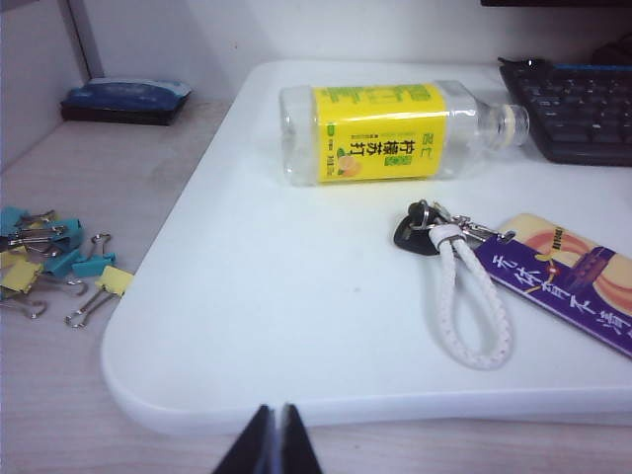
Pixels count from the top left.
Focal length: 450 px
Farther one, the surface at [92, 22] or the surface at [66, 324]?
Answer:
surface at [92, 22]
Farther one, the surface at [85, 320] or the surface at [232, 341]?
Answer:
surface at [85, 320]
Farther one, the surface at [586, 278] or the surface at [234, 59]?
Answer:
surface at [234, 59]
what's the real distance the surface at [234, 59] to the surface at [66, 324]
In inches, please. Just the number.
Answer:
15.5
